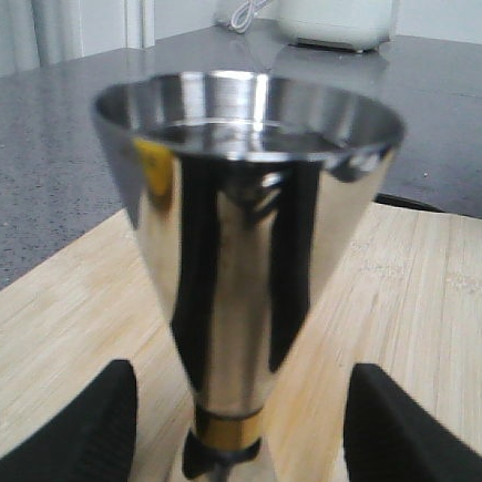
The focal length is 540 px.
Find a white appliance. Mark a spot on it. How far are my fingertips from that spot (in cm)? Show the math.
Where the fingertips would meet: at (243, 398), depth ≈ 11.6 cm
White appliance: at (351, 24), depth ≈ 92.1 cm
Ahead = object depth − fingertip depth = 92.1 − 11.6 = 80.5 cm
Right of the fingertips ≈ 17.9 cm
Down from the fingertips ≈ -39.9 cm
Total distance = √(ahead² + right² + down²) = √(80.5² + 17.9² + (-39.9)²) = 91.6 cm
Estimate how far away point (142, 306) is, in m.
0.23
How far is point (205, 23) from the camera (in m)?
1.10
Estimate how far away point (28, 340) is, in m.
0.21
